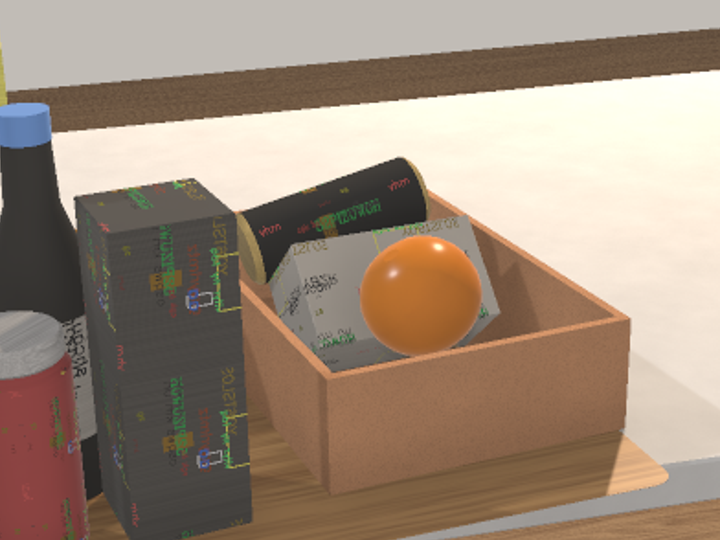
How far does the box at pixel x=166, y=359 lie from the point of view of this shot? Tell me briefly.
Approximately 76.0 cm.
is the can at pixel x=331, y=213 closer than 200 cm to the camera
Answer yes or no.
yes
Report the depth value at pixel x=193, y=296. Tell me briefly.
Roughly 75.5 cm.
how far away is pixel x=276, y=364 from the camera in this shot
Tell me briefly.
The depth is 90.0 cm.
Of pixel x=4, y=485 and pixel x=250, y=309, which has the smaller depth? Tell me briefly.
Closer: pixel x=4, y=485
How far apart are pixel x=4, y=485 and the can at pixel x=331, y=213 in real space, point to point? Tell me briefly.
approx 34.1 cm
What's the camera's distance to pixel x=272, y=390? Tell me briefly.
That's 91.6 cm.
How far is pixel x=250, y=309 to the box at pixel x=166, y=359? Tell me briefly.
Best guess: 17.5 cm.
